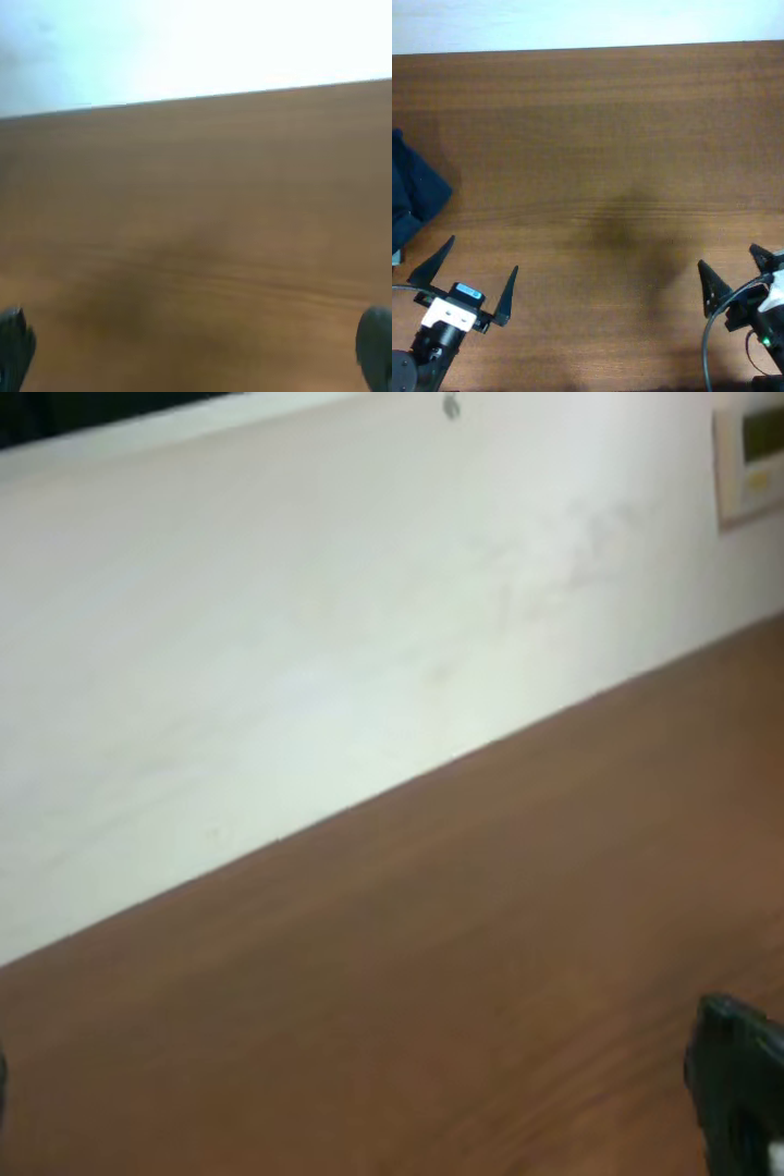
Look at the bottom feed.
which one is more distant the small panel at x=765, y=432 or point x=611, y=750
small panel at x=765, y=432
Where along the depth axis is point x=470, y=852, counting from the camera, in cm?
58.1
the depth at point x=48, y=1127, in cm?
40.6
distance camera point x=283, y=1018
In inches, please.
17.6
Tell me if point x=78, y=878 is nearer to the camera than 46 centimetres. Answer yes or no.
No.
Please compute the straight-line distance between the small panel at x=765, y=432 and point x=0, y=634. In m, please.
0.859
